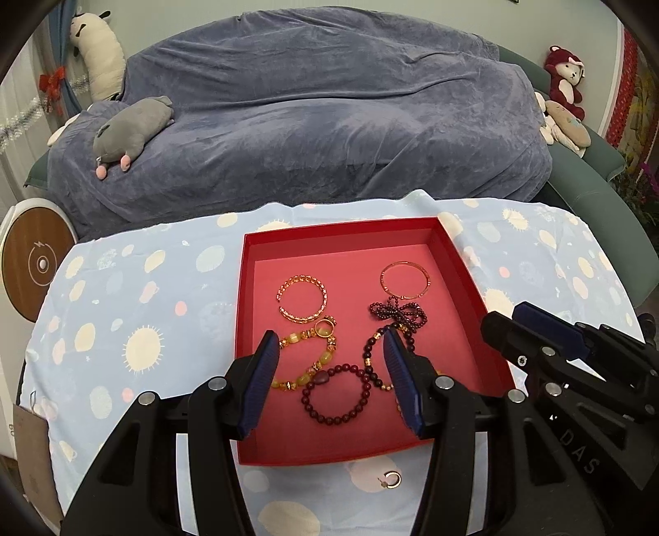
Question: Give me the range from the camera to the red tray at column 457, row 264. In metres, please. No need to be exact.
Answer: 0.26 m

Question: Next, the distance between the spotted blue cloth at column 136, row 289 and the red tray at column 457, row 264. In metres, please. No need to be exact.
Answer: 0.43 m

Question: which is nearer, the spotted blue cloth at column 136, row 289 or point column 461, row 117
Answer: The spotted blue cloth at column 136, row 289

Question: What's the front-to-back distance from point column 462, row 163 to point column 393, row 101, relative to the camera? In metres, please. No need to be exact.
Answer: 0.14 m

